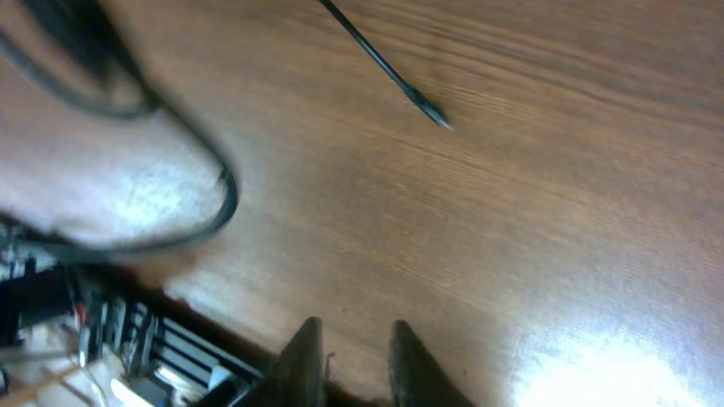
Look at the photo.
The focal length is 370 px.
depth to the point at <158, 68>:
38.9 cm
the point at <239, 284> compared to the point at <602, 120>, nearer:
the point at <602, 120>
the point at <403, 303> distance from viewpoint:
32.7 cm
measured depth of the point at <575, 336>:
28.3 cm
farther from camera (the point at <119, 295> vs the point at <387, 166>):
the point at <119, 295>
true distance the point at <158, 68> to the point at <575, 336>:
46.7 cm
